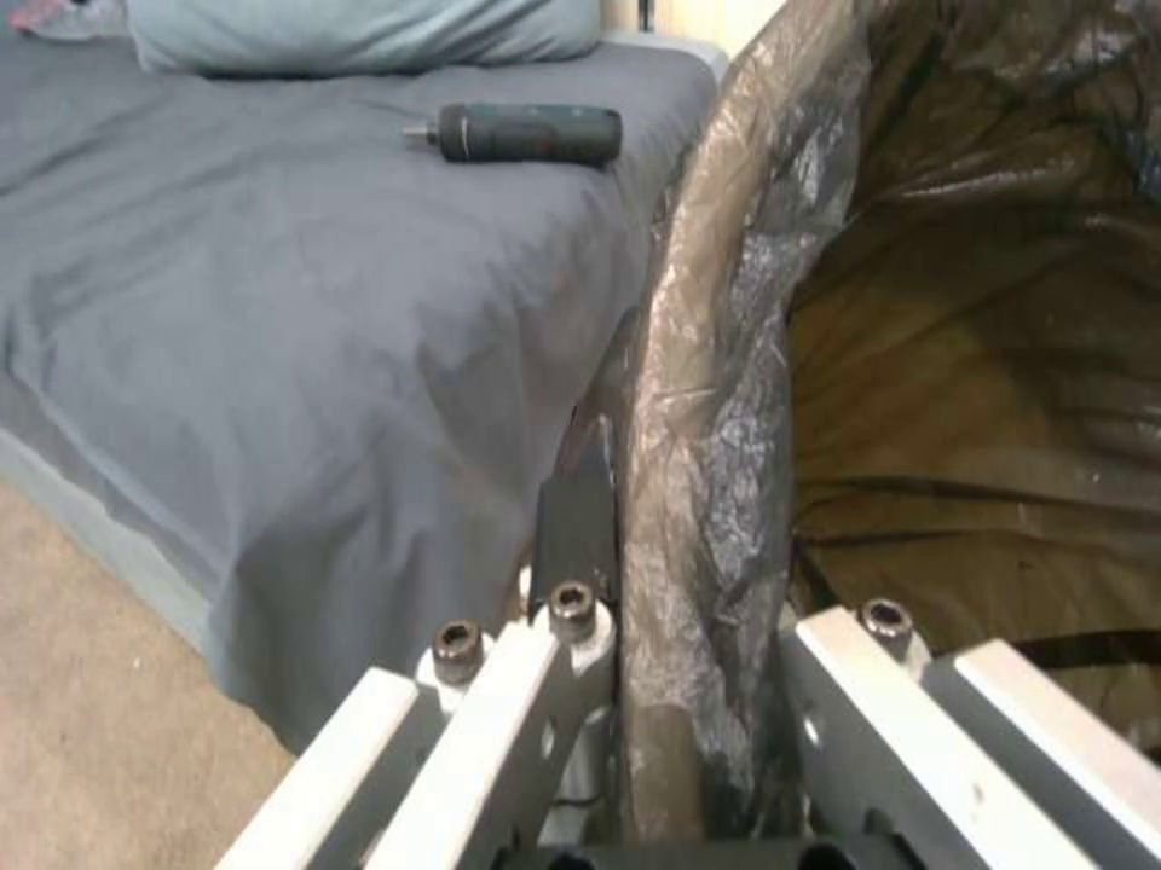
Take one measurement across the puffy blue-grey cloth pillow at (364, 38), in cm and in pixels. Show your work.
Actual size ≈ 63.0 cm
Opposite edges: (134, 38), (598, 38)
Size in the image = 598 - 134 = 464 px
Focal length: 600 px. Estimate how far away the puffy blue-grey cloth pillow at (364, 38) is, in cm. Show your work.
Depth = focal length × actual size / size in the image = 600 × 63.0 / 464 = 81.5 cm
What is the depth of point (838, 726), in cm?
8.2
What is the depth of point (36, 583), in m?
0.615
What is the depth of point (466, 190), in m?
0.508
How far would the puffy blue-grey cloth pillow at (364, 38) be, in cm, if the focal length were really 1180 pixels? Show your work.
Depth = focal length × actual size / size in the image = 1180 × 63.0 / 464 = 160.2 cm
